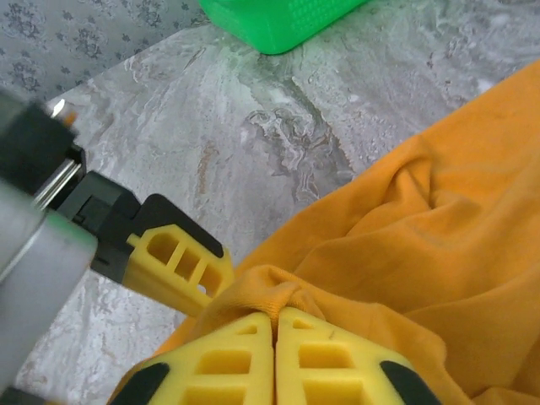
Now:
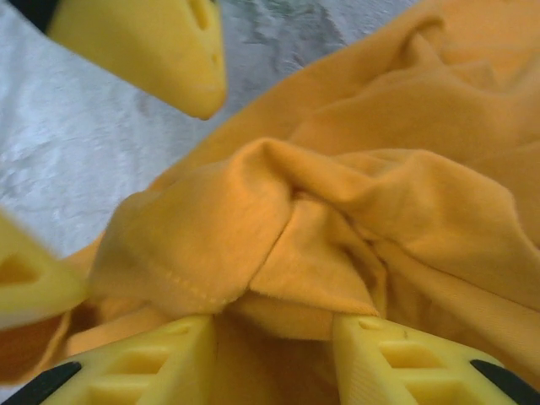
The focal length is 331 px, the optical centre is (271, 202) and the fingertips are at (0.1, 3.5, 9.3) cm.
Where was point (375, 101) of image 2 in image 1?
[359, 243]
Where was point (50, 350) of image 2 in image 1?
out of view
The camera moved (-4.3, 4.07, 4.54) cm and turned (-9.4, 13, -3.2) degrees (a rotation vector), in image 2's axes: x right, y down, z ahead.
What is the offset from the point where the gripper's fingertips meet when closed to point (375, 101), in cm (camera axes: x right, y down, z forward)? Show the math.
Same point in image 1: (359, 243)
Lens distortion: small
With the camera's turn undone = (359, 243) rotated by (9.4, -13, 3.2) degrees = (281, 190)
Disparity in x = 281 − 375 = -94 px
Pixels from centre = 281 − 271 = 10 px
Depth = (focal length × move right − pixels from centre × move ahead) / disparity = (331 × (-4.3) − 10 × 4.54) / (-94) = (-1423.3 − 45.4) / (-94) = -1468.7 / (-94) = 15.6 cm
Right of the camera = (x − centre x) × depth / focal length = (375 − 271) × 15.6 / 331 = 4.9 cm
Down from the camera = (y − centre y) × depth / focal length = (101 − 202) × 15.6 / 331 = -4.8 cm
From the fingertips = (right, down, depth) − fingertips = (4.9, -4.8, 15.6) − (0.1, 3.5, 9.3) = (4.8, -8.3, 6.3) cm
Is that point where the fingertips would close? no
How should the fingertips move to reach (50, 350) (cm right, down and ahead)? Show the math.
Same point in image 1: out of view, so can't triangulate
Estimated depth ≈ 11.9 cm
Right of the camera ≈ -8.1 cm
Down from the camera ≈ 5.4 cm
From the fingertips = (right, down, depth) − fingertips = (-8.1, 5.4, 11.9) − (0.1, 3.5, 9.3) = (-8.2, 1.9, 2.6) cm
Is that point where the fingertips would close? no
